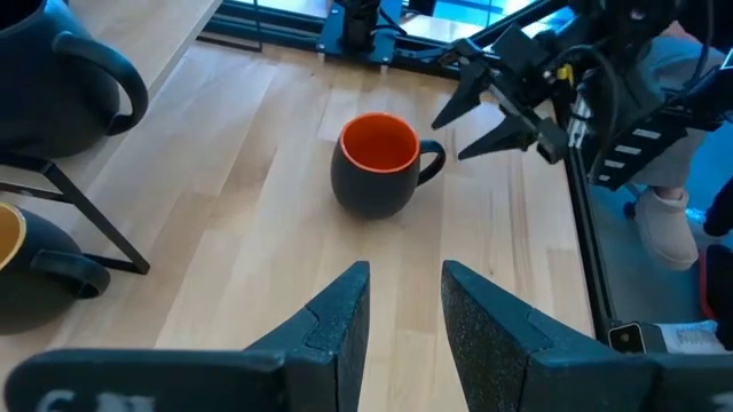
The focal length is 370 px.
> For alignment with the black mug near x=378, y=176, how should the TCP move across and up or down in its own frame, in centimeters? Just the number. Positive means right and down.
(-0.2, 4.0)
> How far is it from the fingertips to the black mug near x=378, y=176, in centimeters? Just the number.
26.7
